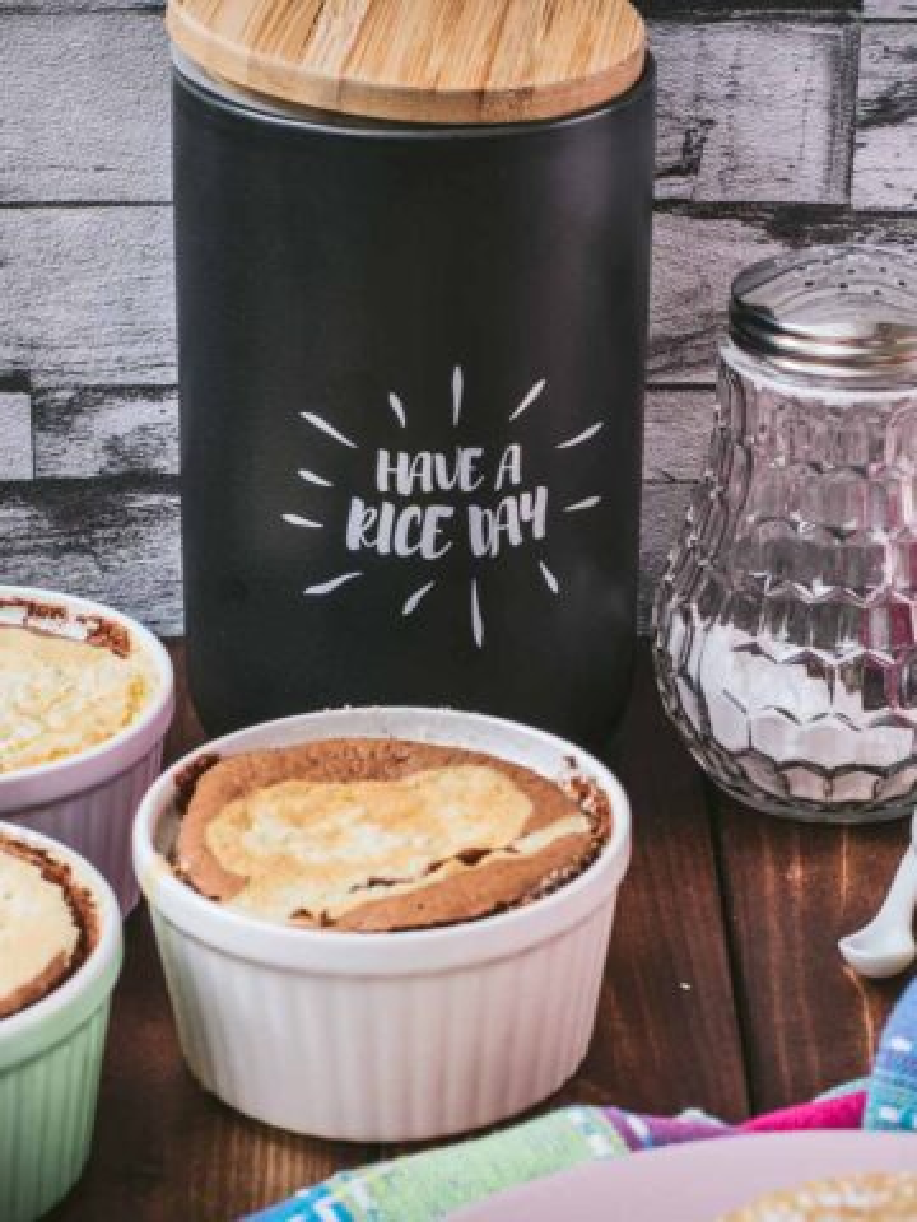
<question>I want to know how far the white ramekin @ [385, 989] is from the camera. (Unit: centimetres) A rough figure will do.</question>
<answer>71 centimetres.</answer>
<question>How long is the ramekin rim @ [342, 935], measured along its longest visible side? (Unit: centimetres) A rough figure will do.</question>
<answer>9 centimetres.</answer>
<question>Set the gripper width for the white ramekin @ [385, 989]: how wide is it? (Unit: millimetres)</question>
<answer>79 millimetres.</answer>
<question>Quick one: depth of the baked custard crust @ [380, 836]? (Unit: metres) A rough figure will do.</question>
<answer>0.74 metres.</answer>
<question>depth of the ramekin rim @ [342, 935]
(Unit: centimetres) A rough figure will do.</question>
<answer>71 centimetres.</answer>
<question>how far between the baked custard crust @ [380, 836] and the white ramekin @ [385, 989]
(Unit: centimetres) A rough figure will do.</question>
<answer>4 centimetres.</answer>
